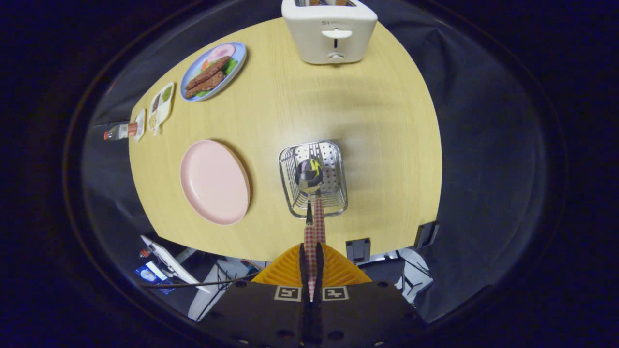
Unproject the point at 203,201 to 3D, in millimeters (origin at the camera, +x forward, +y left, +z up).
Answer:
(307, 272, -71)

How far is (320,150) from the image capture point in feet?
0.87

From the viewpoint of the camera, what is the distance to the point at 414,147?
0.25 metres

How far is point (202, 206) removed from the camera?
0.30 metres

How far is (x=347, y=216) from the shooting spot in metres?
0.30

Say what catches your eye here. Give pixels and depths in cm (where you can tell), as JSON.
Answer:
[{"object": "whole wooden table", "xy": [387, 120], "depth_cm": 24.7}, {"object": "wire cutlery holder", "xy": [333, 198]}, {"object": "toaster", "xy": [329, 31]}]

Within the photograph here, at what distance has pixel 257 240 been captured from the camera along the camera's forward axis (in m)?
0.33

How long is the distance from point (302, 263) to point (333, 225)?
0.709 ft

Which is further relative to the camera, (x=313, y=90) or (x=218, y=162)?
(x=218, y=162)

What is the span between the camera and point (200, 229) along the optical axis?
35.1 centimetres

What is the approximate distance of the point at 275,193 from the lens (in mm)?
299

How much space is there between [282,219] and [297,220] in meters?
0.03

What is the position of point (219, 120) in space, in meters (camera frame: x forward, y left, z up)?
(0.268, 0.204, 0.140)

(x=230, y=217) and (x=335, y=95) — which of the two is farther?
(x=230, y=217)

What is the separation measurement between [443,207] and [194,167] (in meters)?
0.60

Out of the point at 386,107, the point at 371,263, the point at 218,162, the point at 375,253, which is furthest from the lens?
the point at 371,263

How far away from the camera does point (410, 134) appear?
248 mm

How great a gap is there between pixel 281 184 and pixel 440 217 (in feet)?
1.29
